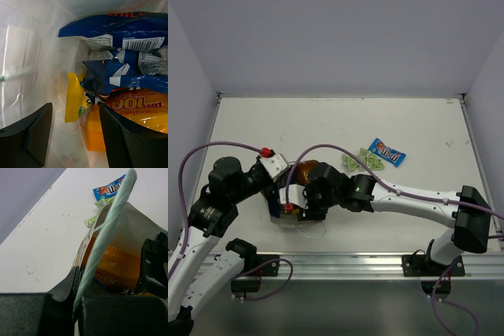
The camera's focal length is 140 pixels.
Check whether the point at (24, 136) lies at a greater depth than the yellow candy pack at (75, 100).
(A) Yes (B) No
Answer:
(B)
Check whether the point at (113, 120) lies at a greater depth than the point at (94, 82).
(A) Yes (B) No
Answer:
(B)
Check whether the point at (127, 113) lies at a greater depth than the point at (109, 35).
(A) No (B) Yes
Answer:
(B)
Work out how far the point at (145, 91) is from the camera's viewpoint.
(A) 11.4 centimetres (B) 18.0 centimetres
Answer:
(B)
Given 33 centimetres, is the point at (98, 67) nearer the camera than that?
(A) Yes (B) No
Answer:
(A)
